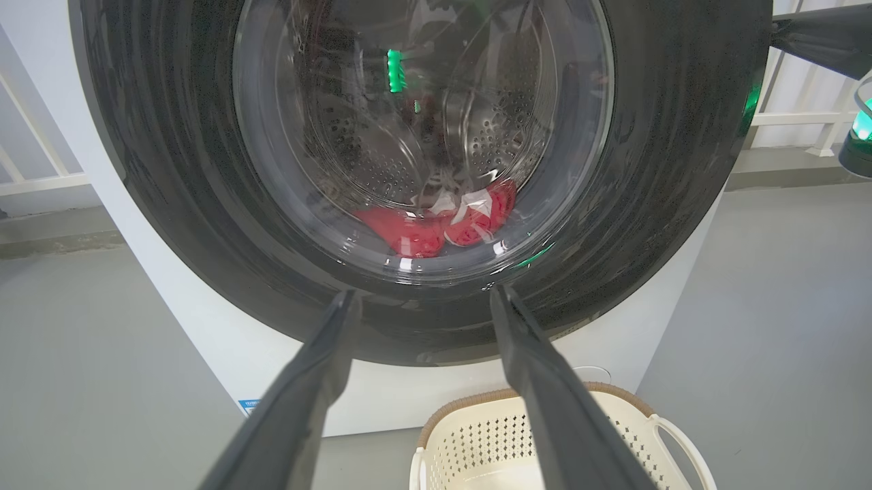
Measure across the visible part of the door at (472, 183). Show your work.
Physical span ≈ 44.7 cm
Edge pixels: (122, 183), (723, 183)
Span in pixels = 723 − 122 = 601 px
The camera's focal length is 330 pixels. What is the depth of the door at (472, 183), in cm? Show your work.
Depth = focal length × physical span ÷ span in pixels = 330 × 44.7 ÷ 601 = 24.5 cm
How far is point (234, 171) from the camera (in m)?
0.262
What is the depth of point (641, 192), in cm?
26.4
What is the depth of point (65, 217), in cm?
102.2
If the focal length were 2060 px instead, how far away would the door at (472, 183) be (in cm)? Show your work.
Depth = focal length × physical span ÷ span in pixels = 2060 × 44.7 ÷ 601 = 153.2 cm
